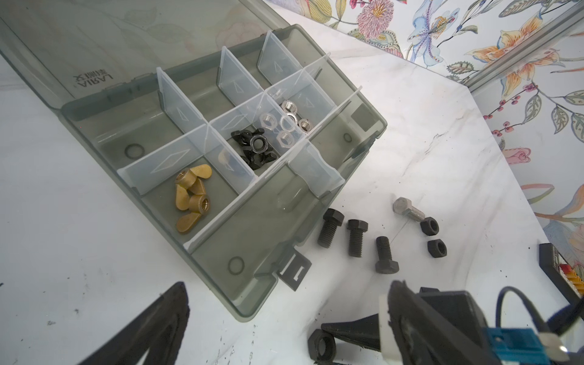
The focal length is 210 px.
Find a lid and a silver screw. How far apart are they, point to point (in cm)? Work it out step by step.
Lid: pixel (78, 47), depth ≈ 20.5 cm
Silver screw: pixel (402, 204), depth ≈ 30.6 cm
Gap in the image plane ≈ 41.3 cm
Depth gap = 30.6 - 20.5 = 10.1 cm
Straight-line distance = √(gap in the image plane² + depth gap²) = √(41.3² + 10.1²) = 42.5 cm
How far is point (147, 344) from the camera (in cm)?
7.0
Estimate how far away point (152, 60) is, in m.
0.24
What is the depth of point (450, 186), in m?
0.40
